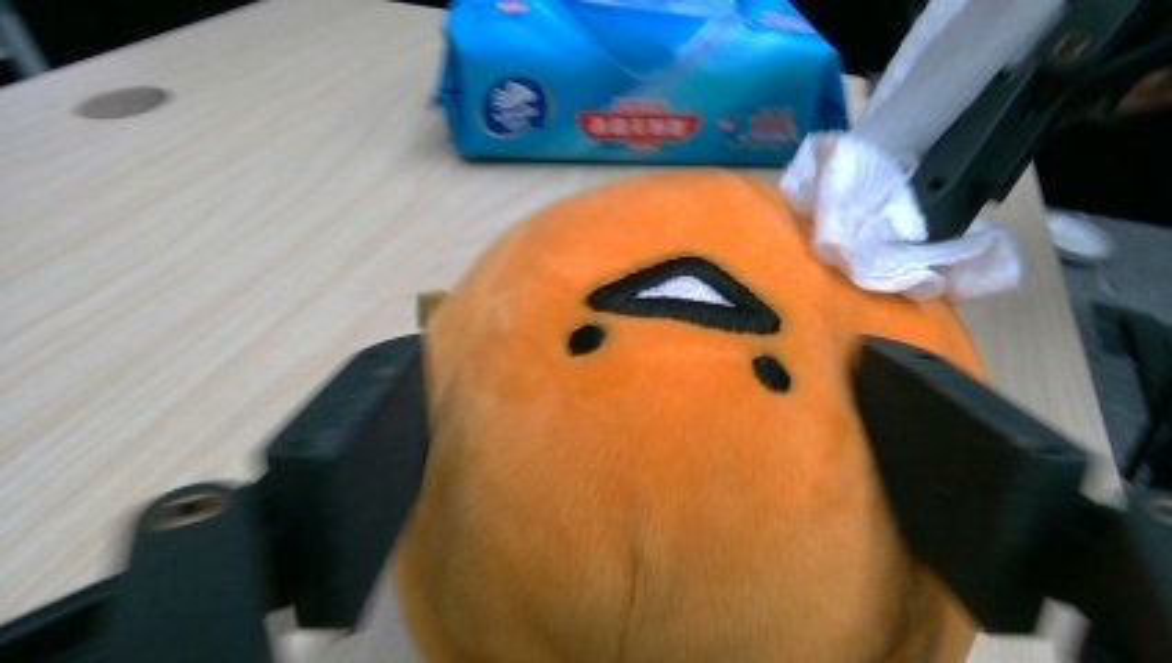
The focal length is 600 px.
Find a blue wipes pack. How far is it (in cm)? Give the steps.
Location: (645, 81)
Opposite edges: (440, 82), (841, 82)
Apparent size = 841 - 440 = 401 px
Physical size ≈ 19.8 cm
Depth = focal length · physical size / apparent size = 600 · 19.8 / 401 = 29.6 cm
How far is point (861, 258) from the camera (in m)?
0.105
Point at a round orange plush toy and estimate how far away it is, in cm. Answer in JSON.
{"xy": [653, 523], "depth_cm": 7.7}
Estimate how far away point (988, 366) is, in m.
0.221
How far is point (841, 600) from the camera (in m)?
0.076
